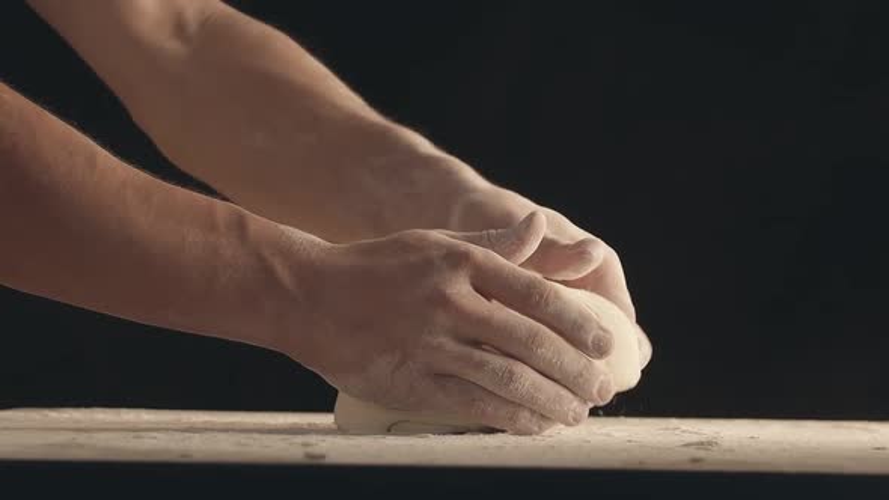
range to the dough @ 448,423 (meters)	1.203
the surface at 17,181 distance from viewpoint (meters)	1.152
the surface at 115,294 camera range (meters)	1.168
